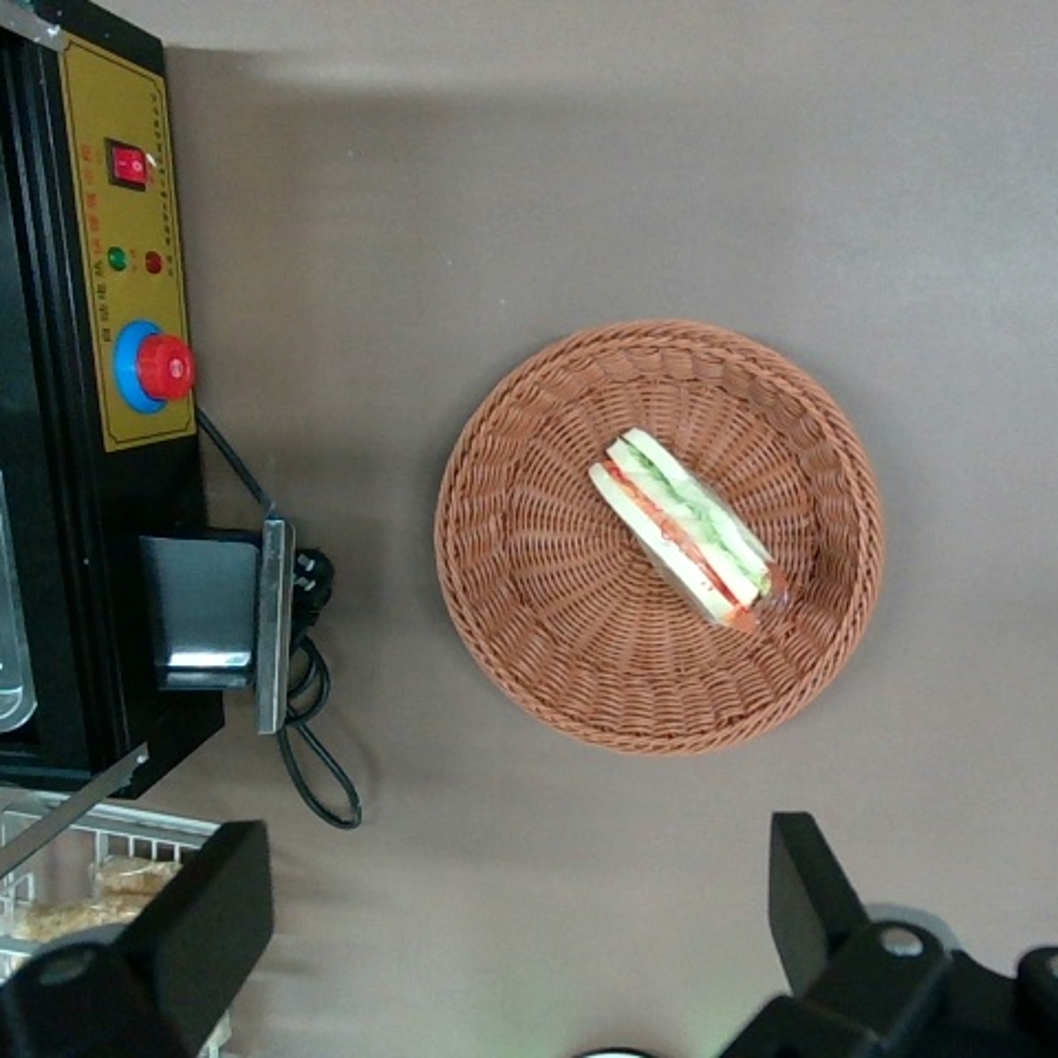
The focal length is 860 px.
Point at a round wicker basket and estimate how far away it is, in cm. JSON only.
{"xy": [519, 642], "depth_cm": 60.9}
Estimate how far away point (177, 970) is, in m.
0.11
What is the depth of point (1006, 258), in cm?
55.4
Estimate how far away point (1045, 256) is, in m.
0.55
